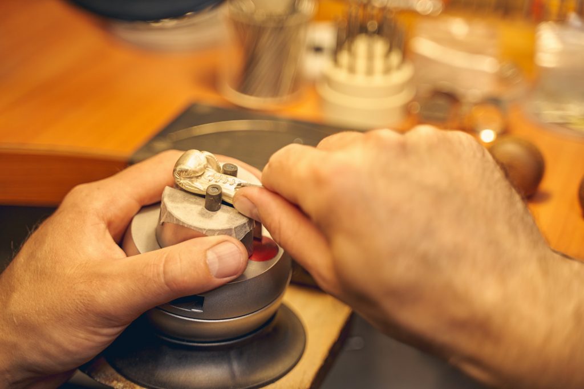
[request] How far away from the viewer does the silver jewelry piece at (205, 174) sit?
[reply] It's about 49.0 cm away.
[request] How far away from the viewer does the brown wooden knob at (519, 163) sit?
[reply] It's about 62.0 cm away.
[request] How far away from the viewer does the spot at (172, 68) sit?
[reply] It's about 86.1 cm away.
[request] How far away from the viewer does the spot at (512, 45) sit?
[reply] It's about 87.9 cm away.
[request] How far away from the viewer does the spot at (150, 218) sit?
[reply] It's about 51.1 cm away.
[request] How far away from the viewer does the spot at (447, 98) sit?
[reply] It's about 76.1 cm away.
